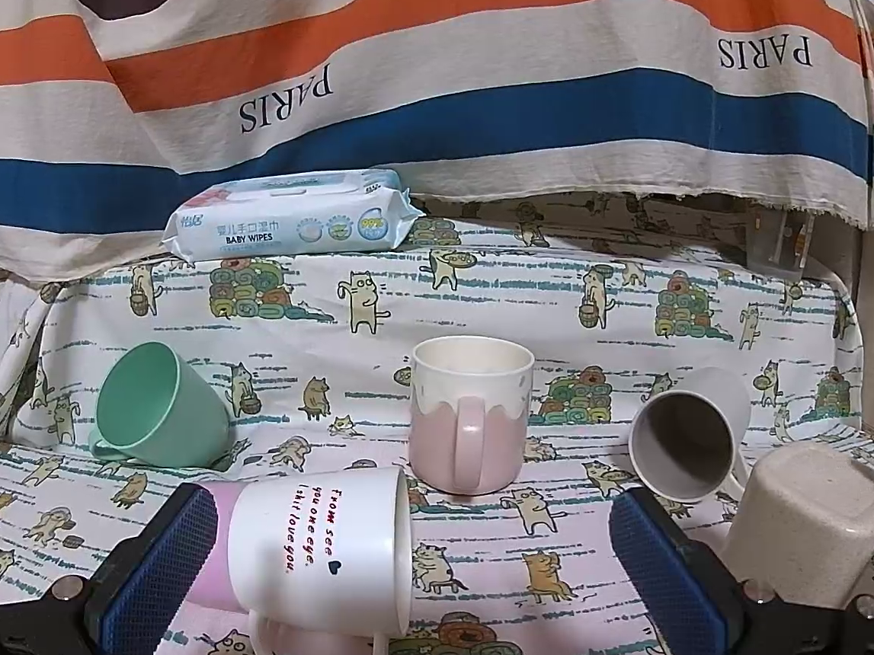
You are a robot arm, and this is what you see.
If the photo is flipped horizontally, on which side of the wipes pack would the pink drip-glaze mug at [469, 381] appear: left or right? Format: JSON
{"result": "left"}
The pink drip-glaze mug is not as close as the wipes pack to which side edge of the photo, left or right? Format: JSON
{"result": "left"}
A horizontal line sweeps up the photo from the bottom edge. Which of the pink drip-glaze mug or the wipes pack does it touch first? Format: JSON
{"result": "the pink drip-glaze mug"}
